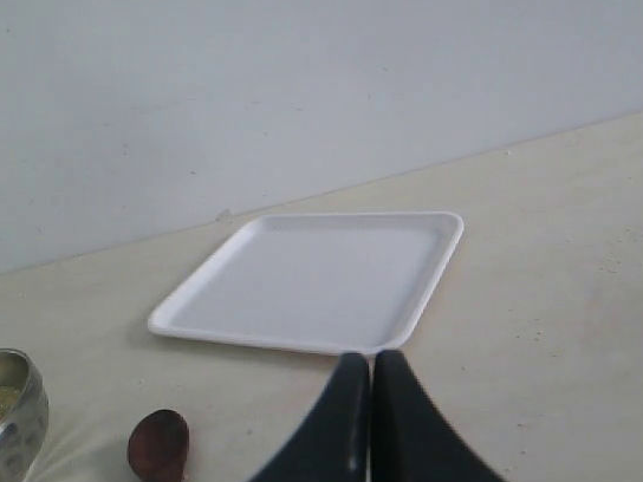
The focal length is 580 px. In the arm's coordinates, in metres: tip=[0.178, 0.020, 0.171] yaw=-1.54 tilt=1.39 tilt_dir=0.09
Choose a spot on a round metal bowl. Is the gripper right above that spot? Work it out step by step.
Round metal bowl: pixel (23, 428)
Going straight down, the gripper lands: below the picture
Gap right in the picture ≈ -0.286 m
Gap up in the picture ≈ 0.185 m
Picture right, in the arm's axes = (cos(yaw), sin(yaw)) = (cos(-1.54), sin(-1.54)) = (0.031, -1.000)
Picture up, in the arm's axes = (-sin(yaw), cos(yaw)) = (1.000, 0.031)
Move = gap right × picture right + gap up × picture up = -0.286 × (0.031, -1.000) + 0.185 × (1.000, 0.031) = (0.176, 0.292) m
Goal = tip + move = (0.178, 0.020) + (0.176, 0.292) = (0.354, 0.312) m
Distance to move = √(0.176² + 0.292²) = 0.341 m
Lined up (within 0.02 m)? 0.341 ≥ 0.02, so no
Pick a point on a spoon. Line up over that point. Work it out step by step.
Spoon: pixel (158, 440)
Going straight down, the gripper lands: below the picture
Gap right in the picture ≈ -0.200 m
Gap up in the picture ≈ 0.179 m
Picture right, in the arm's axes = (cos(yaw), sin(yaw)) = (cos(-1.54), sin(-1.54)) = (0.031, -1.000)
Picture up, in the arm's axes = (-sin(yaw), cos(yaw)) = (1.000, 0.031)
Move = gap right × picture right + gap up × picture up = -0.200 × (0.031, -1.000) + 0.179 × (1.000, 0.031) = (0.173, 0.206) m
Goal = tip + move = (0.178, 0.020) + (0.173, 0.206) = (0.351, 0.226) m
Distance to move = √(0.173² + 0.206²) = 0.269 m
Lined up before moving (within 0.02 m)? 0.269 ≥ 0.02, so no
